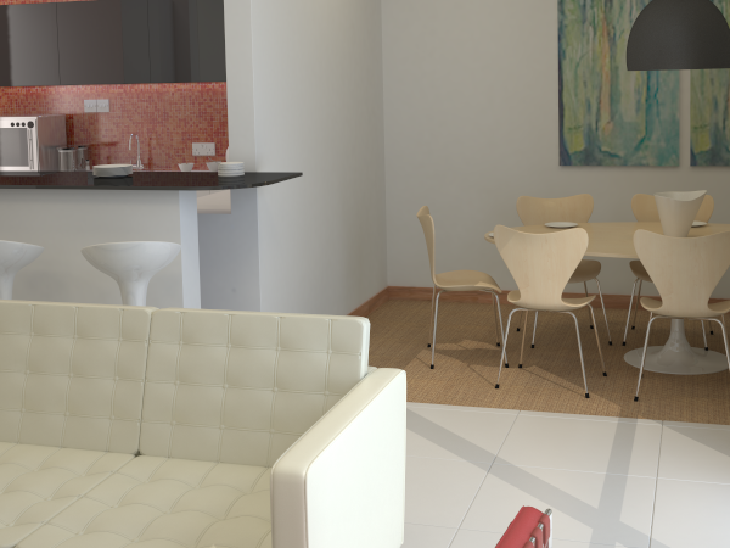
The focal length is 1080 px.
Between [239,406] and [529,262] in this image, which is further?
[529,262]

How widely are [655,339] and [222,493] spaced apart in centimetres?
423

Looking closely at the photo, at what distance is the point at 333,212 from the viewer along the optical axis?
7048mm

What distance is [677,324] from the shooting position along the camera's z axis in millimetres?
6401

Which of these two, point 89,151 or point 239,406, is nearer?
point 239,406

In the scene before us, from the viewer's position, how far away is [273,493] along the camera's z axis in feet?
9.24

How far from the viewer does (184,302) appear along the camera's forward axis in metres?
5.37

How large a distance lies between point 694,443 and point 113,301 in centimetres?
288

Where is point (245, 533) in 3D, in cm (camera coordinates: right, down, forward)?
(-34, 73, 314)

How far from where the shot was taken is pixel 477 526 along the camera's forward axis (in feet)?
13.9

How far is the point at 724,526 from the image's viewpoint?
165 inches

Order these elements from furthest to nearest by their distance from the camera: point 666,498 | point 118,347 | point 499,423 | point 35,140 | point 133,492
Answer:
point 35,140, point 499,423, point 666,498, point 118,347, point 133,492

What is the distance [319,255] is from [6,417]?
311 centimetres

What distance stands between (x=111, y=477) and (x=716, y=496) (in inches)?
95.2

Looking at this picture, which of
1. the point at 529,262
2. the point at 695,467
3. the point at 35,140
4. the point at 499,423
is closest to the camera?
the point at 695,467

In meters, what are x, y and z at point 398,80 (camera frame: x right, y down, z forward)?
(0.25, -1.45, 8.00)

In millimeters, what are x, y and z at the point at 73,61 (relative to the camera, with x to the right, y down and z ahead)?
(-2310, -1677, 8386)

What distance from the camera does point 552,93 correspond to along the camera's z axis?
25.2 ft

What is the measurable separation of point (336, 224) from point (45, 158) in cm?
288

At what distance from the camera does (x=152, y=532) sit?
3181 mm

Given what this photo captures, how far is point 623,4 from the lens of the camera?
741cm

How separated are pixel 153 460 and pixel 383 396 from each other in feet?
2.79
